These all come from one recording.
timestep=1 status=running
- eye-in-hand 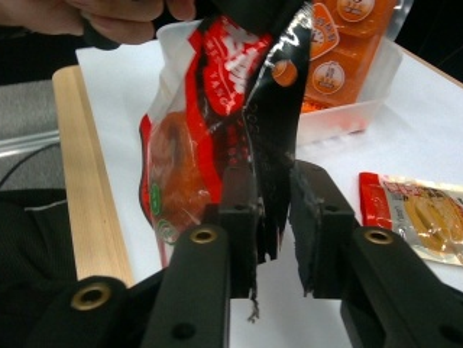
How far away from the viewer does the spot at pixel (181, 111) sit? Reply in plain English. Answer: The picture puts the spot at pixel (181, 111) at a depth of 131 mm.
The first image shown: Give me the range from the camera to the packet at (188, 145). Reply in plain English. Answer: The distance between the lens and the packet at (188, 145) is 126 mm.
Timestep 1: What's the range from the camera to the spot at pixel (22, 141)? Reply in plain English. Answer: The estimated depth of the spot at pixel (22, 141) from the camera is 1282 mm.
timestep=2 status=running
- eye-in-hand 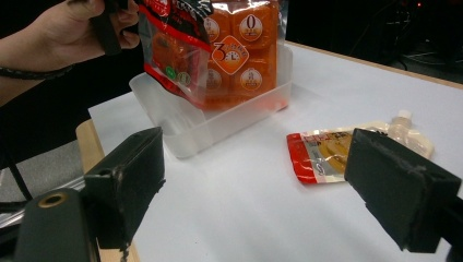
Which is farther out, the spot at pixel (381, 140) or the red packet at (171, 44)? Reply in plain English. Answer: Between the spot at pixel (381, 140) and the red packet at (171, 44), the greater distance from the camera belongs to the red packet at (171, 44).
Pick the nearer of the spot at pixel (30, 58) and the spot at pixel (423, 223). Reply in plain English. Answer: Looking at the spot at pixel (30, 58) and the spot at pixel (423, 223), what sits nearer the lens is the spot at pixel (423, 223).
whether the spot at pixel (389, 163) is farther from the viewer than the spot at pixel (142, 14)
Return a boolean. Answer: False
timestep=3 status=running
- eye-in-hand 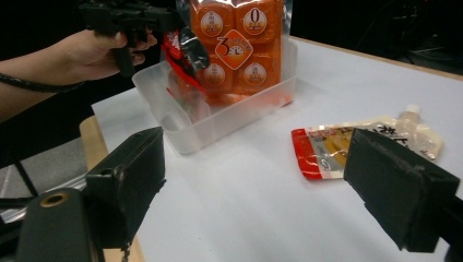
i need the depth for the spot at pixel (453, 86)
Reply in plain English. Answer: Along the camera's viewing axis, the spot at pixel (453, 86) is 354 mm out.
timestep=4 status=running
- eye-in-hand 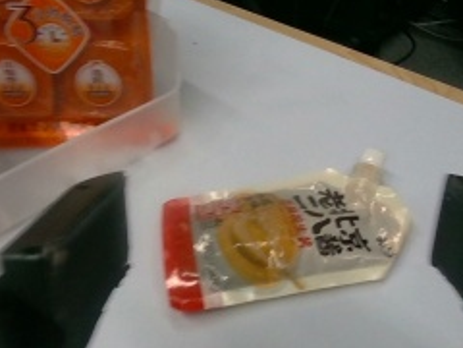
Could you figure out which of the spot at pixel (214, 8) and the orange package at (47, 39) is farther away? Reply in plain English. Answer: Of the spot at pixel (214, 8) and the orange package at (47, 39), the one sitting further away is the spot at pixel (214, 8).
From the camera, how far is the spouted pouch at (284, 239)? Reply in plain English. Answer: Looking through the camera, the spouted pouch at (284, 239) is about 259 mm away.
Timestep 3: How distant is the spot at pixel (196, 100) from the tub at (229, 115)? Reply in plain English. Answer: The real-world distance between the tub at (229, 115) and the spot at pixel (196, 100) is approximately 52 mm.
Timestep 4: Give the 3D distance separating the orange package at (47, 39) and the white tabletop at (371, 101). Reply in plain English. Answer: distance from the orange package at (47, 39) to the white tabletop at (371, 101) is roughly 283 mm
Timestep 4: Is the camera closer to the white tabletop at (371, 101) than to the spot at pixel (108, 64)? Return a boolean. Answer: False
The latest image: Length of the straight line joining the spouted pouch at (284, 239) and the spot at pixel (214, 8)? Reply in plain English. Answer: From the spouted pouch at (284, 239) to the spot at pixel (214, 8) it is 405 mm.
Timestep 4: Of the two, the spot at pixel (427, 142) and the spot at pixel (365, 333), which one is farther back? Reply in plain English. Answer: As for the spot at pixel (427, 142) and the spot at pixel (365, 333), the farther away is the spot at pixel (427, 142).
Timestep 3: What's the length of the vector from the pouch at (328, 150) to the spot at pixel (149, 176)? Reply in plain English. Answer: The pouch at (328, 150) and the spot at pixel (149, 176) sit about 244 mm from each other.
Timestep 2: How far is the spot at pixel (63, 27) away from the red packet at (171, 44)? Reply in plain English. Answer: The estimated distance from the red packet at (171, 44) to the spot at pixel (63, 27) is 145 mm.
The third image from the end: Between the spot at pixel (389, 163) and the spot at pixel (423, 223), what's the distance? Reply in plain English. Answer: A straight line from the spot at pixel (389, 163) to the spot at pixel (423, 223) would be 18 mm long.
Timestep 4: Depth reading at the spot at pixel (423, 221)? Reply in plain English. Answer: Seen from the camera, the spot at pixel (423, 221) lies at a depth of 285 mm.
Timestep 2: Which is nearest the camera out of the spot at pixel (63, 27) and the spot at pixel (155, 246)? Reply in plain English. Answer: Of the spot at pixel (63, 27) and the spot at pixel (155, 246), the shallower in depth is the spot at pixel (155, 246).
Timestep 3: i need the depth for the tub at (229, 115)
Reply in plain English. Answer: Seen from the camera, the tub at (229, 115) lies at a depth of 335 mm.
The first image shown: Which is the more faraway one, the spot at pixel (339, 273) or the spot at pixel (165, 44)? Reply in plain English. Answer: Of the spot at pixel (339, 273) and the spot at pixel (165, 44), the camera is farther from the spot at pixel (165, 44).
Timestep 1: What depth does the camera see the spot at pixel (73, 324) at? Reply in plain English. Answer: Seen from the camera, the spot at pixel (73, 324) lies at a depth of 52 mm.
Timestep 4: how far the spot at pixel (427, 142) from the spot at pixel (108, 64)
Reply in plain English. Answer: The distance separating the spot at pixel (427, 142) and the spot at pixel (108, 64) is roughly 268 mm.
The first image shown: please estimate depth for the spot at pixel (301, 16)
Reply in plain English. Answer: Relative to the camera, the spot at pixel (301, 16) sits at a depth of 114 mm.
